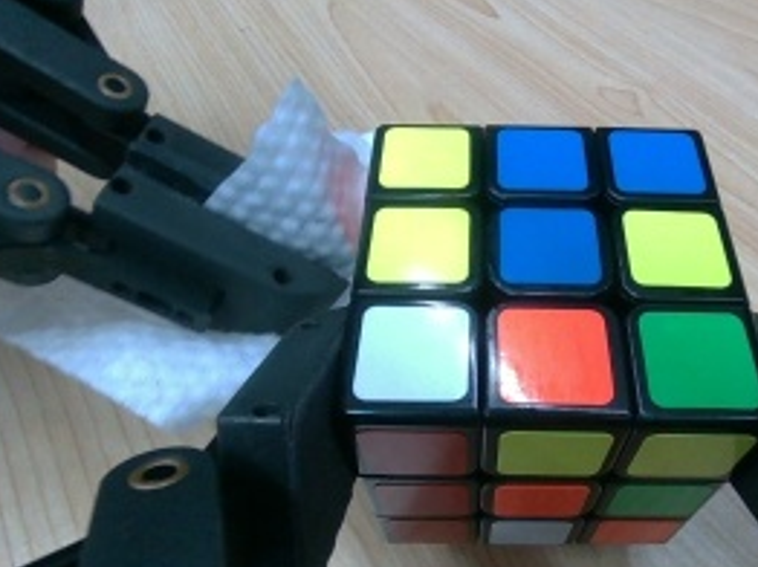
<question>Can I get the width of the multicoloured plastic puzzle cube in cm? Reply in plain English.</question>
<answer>Maybe 4.8cm.</answer>
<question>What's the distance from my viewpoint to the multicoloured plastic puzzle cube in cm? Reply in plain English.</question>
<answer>Roughly 7.9cm.</answer>
